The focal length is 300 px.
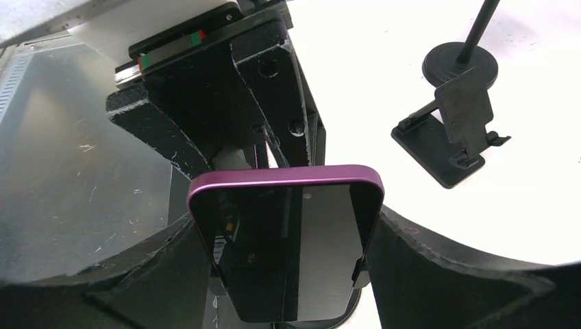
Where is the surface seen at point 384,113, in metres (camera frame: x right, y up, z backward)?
(0.144, 0.083, -0.457)

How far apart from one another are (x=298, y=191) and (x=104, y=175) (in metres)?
0.447

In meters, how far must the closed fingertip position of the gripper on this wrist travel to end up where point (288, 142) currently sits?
0.030

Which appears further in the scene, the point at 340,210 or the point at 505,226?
the point at 505,226

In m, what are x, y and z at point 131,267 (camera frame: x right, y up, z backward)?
(-0.037, -0.024, -0.069)

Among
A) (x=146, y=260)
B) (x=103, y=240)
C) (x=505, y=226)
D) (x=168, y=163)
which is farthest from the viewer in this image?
(x=168, y=163)

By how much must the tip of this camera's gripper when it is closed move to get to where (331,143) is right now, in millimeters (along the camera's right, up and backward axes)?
(62, 52, -287)

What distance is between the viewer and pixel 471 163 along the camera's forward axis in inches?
12.95

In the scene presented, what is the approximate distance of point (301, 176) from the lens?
0.335 ft

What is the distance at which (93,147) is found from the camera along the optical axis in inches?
18.81

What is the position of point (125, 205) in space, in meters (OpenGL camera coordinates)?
(-0.234, -0.054, -0.415)

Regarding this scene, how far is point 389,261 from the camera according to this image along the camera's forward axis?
0.362ft

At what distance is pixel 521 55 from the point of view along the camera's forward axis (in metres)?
0.494

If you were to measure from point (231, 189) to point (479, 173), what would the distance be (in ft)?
1.302

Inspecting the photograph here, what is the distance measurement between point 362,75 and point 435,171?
0.207m

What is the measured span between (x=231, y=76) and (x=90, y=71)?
1.982 ft

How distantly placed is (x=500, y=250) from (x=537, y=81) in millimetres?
301

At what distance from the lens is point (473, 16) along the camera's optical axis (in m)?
0.557

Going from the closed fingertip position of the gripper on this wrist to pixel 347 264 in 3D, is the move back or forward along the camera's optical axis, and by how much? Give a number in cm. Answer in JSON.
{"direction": "back", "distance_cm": 1.9}

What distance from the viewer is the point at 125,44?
120 millimetres

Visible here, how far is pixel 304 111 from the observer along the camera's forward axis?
13.4 centimetres

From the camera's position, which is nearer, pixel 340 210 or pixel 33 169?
pixel 340 210

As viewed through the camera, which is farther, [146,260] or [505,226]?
[505,226]

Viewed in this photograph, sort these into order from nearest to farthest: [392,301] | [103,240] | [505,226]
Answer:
[392,301] → [505,226] → [103,240]

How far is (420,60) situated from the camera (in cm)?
50.9

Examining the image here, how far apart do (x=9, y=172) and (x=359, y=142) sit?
21.68 inches

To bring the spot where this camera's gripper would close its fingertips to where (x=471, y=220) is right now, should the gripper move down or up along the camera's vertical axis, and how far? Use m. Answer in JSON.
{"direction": "down", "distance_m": 0.048}
